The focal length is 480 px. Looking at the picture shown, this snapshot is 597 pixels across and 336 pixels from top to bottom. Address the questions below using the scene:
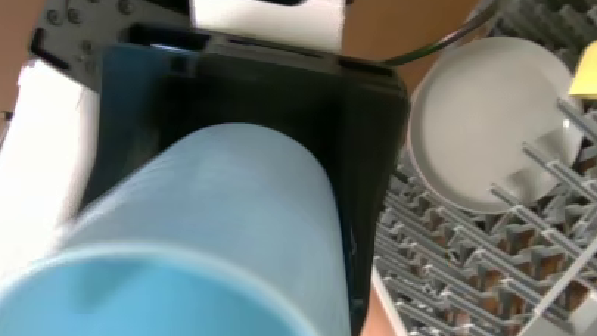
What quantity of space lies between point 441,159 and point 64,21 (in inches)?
15.92

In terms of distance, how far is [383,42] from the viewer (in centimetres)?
90.7

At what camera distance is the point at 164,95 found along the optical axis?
157mm

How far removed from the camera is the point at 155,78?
0.508 feet

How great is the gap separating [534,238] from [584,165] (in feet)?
0.321

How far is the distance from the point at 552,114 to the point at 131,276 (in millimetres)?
506

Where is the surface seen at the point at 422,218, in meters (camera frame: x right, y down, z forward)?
(0.168, 0.069, 0.632)

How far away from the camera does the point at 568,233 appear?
456 mm

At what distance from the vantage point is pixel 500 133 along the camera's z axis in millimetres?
518

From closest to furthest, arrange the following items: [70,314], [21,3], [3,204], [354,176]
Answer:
[70,314] → [354,176] → [3,204] → [21,3]

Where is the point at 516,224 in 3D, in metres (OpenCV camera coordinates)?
(0.251, 0.065, 0.524)

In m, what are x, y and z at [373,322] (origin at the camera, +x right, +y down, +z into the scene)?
(0.114, 0.232, 0.699)

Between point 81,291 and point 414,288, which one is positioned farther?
point 414,288

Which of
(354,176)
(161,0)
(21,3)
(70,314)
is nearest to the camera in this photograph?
(70,314)

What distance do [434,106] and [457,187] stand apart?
95 mm

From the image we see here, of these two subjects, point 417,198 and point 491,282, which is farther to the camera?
point 417,198

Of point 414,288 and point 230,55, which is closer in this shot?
point 230,55

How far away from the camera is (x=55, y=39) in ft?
0.765

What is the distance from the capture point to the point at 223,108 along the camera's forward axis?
15.8 centimetres

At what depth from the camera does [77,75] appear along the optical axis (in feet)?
0.794

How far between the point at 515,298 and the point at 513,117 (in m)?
0.198

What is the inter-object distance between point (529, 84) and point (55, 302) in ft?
1.693

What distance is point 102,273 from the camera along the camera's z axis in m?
0.113
